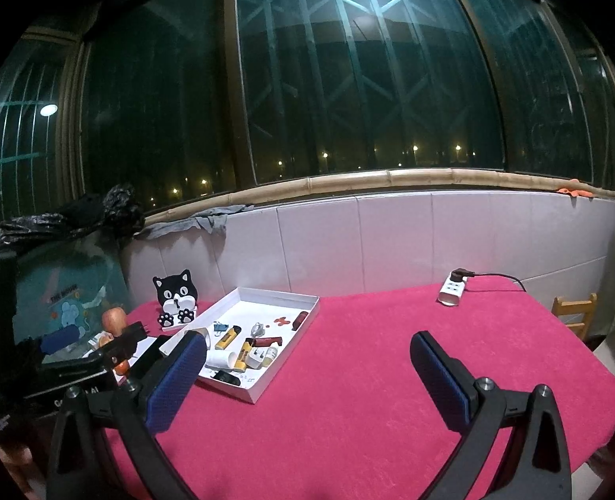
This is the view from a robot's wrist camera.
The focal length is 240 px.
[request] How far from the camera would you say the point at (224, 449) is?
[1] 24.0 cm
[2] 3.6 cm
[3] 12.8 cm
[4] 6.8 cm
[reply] 1
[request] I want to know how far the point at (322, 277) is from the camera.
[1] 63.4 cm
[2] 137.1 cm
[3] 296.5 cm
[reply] 1
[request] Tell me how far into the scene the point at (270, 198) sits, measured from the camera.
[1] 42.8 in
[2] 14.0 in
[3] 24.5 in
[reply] 3
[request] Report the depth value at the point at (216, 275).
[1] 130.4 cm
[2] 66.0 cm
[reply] 2
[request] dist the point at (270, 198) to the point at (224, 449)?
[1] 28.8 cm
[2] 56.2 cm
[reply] 2
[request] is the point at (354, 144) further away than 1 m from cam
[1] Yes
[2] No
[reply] 2
